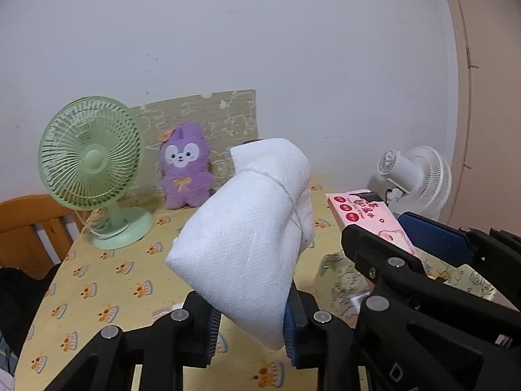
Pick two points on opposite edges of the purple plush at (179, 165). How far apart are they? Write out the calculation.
True size: about 12.5 cm
Edge pixels: (161, 167), (208, 163)
Size in pixels = sqrt((208 - 161)^2 + (167 - 163)^2) = 47 px
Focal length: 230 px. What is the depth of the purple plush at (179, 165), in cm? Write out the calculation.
Depth = focal length * true size / size in pixels = 230 * 12.5 / 47 = 61.2 cm
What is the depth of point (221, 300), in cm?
8.0
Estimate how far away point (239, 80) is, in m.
0.587
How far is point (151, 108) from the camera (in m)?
0.567
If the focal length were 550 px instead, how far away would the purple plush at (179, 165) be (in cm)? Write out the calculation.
Depth = focal length * true size / size in pixels = 550 * 12.5 / 47 = 146.3 cm
